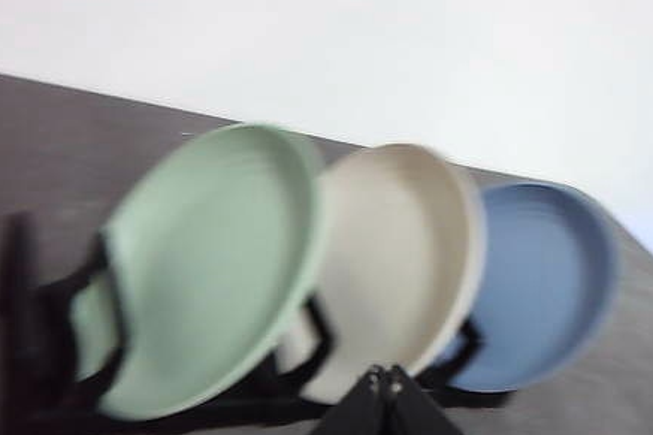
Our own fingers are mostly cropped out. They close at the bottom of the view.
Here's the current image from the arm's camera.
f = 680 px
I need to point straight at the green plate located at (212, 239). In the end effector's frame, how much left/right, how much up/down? Left: 11.6 centimeters, then down: 8.0 centimeters
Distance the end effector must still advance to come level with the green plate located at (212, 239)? Roughly 32.3 centimeters
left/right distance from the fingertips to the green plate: Left: 11.6 centimeters
